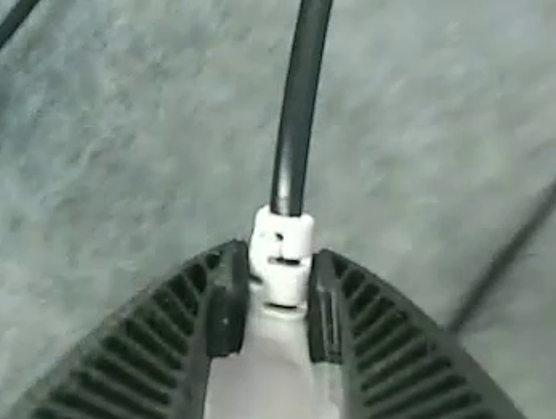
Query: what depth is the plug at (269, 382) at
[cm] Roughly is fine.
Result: 13 centimetres
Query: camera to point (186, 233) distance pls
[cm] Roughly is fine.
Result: 23 centimetres
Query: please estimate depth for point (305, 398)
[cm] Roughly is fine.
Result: 13 centimetres
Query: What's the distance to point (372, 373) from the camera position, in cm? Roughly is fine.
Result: 10 centimetres
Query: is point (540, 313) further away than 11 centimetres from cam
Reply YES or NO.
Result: YES
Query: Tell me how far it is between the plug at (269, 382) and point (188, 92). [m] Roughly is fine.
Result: 0.13 metres
